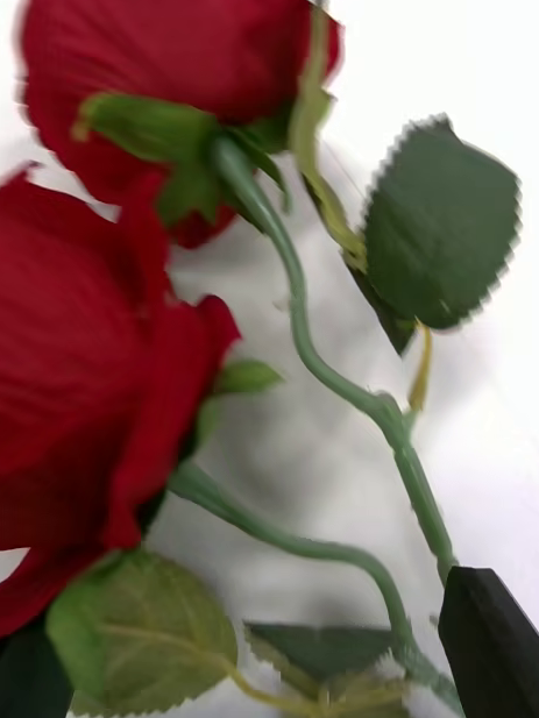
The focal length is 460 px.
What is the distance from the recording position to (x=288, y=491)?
138mm

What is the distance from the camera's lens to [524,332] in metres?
0.177

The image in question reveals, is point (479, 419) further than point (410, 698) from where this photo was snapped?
Yes

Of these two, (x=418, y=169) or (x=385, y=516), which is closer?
(x=418, y=169)

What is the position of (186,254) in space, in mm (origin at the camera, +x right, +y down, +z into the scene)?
(-28, -36, 154)

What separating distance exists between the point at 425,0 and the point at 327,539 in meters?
0.262

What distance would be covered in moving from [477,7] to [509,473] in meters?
0.241

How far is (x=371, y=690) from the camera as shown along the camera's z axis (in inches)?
4.87

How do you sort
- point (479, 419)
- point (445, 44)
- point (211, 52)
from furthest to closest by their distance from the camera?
point (445, 44) > point (479, 419) > point (211, 52)

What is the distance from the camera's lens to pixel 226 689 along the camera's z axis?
0.119 meters

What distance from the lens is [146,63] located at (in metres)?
0.101

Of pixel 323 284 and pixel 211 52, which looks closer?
pixel 211 52

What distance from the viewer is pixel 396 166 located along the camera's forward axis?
0.357 ft

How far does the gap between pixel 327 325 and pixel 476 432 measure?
64 millimetres

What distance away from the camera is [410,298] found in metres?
0.114

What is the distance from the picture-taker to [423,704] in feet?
0.416

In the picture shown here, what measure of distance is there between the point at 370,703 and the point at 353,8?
0.277m

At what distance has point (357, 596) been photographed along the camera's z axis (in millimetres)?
133

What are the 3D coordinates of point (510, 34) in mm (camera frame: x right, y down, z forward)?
(127, -171, 236)

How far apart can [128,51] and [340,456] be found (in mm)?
121

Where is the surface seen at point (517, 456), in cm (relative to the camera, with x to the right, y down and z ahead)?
(8.7, 3.4, 15.9)

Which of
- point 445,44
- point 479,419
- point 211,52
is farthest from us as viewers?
point 445,44
